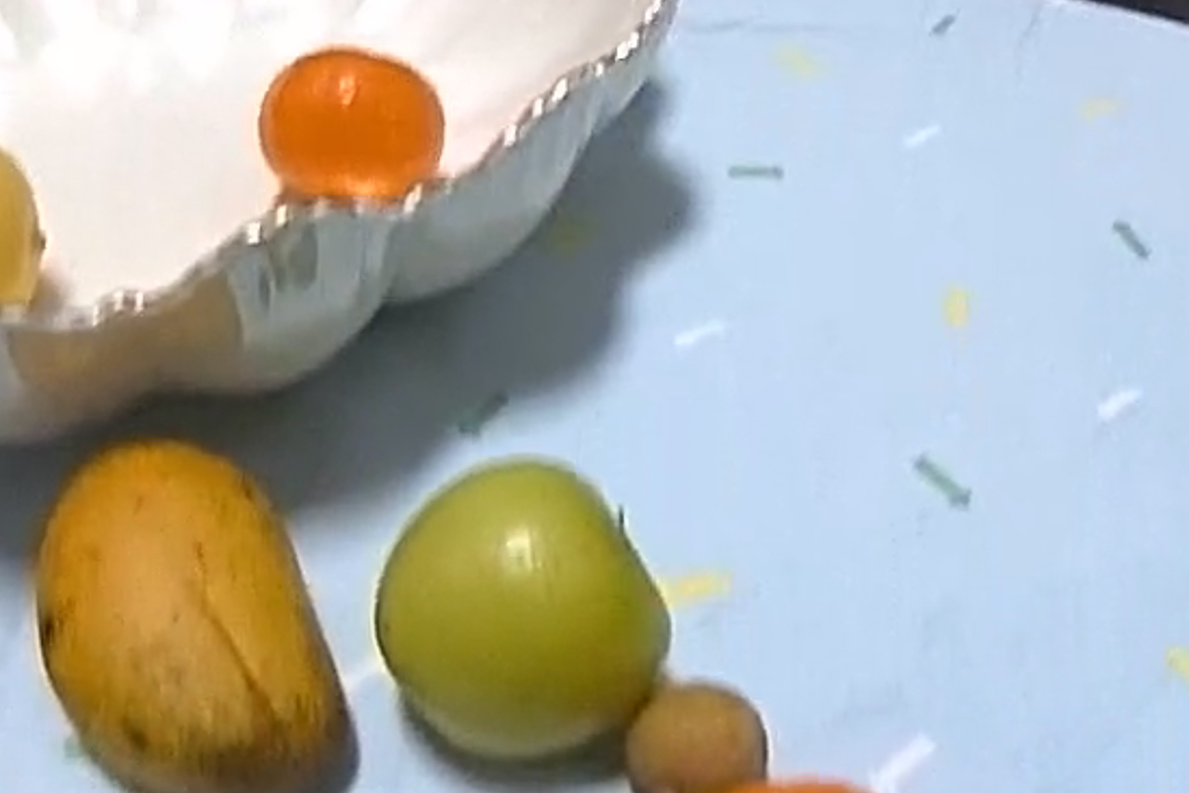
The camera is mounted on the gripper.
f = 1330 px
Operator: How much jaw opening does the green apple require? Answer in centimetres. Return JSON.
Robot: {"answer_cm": 4.3}
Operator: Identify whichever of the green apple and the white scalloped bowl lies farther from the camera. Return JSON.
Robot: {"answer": "white scalloped bowl"}
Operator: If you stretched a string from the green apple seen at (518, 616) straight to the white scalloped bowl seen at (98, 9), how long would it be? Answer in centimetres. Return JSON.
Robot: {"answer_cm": 30.1}
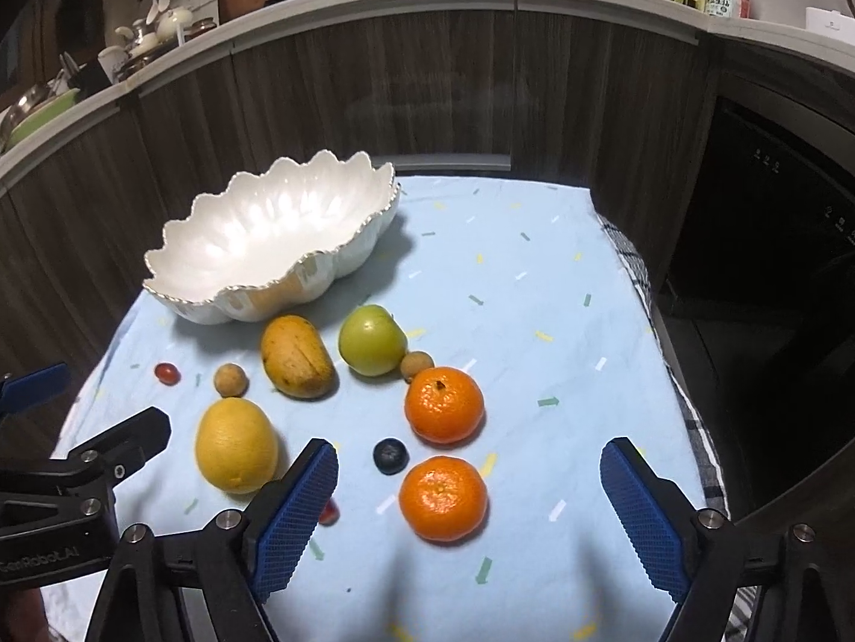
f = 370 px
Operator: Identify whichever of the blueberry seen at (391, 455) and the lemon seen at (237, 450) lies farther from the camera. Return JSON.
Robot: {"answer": "blueberry"}
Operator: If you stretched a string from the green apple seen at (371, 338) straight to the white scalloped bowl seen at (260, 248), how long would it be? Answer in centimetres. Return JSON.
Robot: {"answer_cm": 25.3}
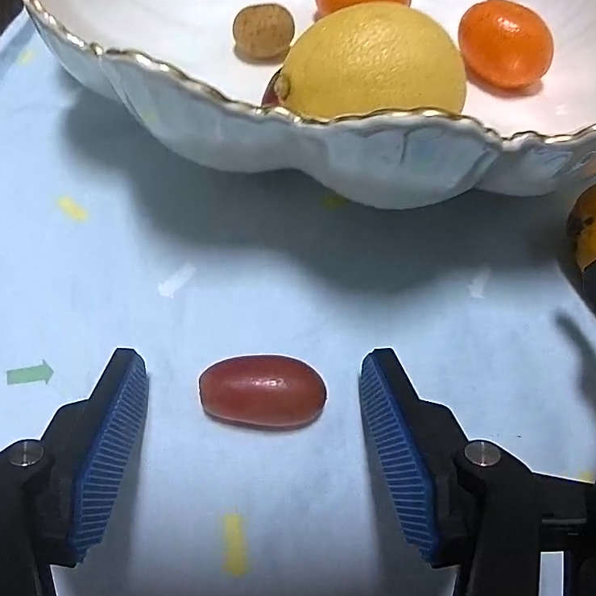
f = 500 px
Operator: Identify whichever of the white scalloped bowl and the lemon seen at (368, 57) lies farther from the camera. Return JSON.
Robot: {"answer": "white scalloped bowl"}
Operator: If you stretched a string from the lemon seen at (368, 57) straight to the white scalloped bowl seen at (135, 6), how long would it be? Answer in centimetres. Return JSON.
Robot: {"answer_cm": 13.5}
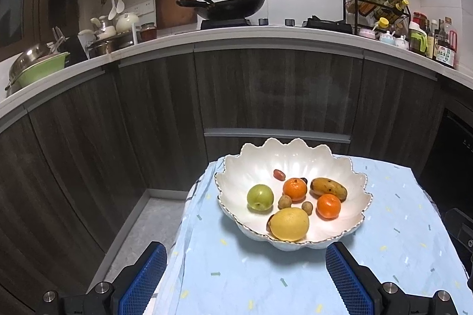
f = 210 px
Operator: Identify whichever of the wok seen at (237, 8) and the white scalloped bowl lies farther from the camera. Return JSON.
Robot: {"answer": "wok"}
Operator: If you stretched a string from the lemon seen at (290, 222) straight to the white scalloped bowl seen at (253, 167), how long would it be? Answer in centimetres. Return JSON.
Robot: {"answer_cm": 18.3}
